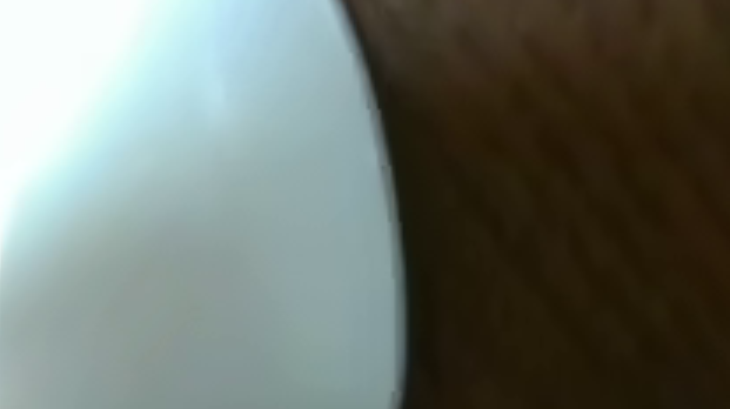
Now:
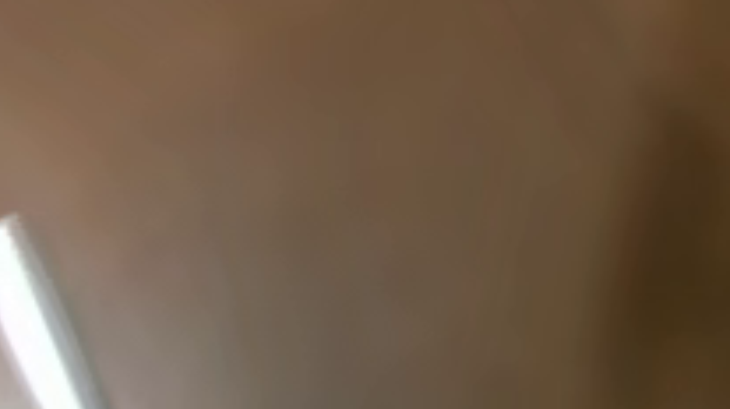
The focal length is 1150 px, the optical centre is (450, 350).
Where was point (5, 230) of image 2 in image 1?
out of view
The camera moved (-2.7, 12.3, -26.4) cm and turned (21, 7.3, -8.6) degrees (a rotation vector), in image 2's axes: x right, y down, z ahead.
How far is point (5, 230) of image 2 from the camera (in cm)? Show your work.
Match in image 1: out of view, so can't triangulate
Depth ≈ 32.9 cm
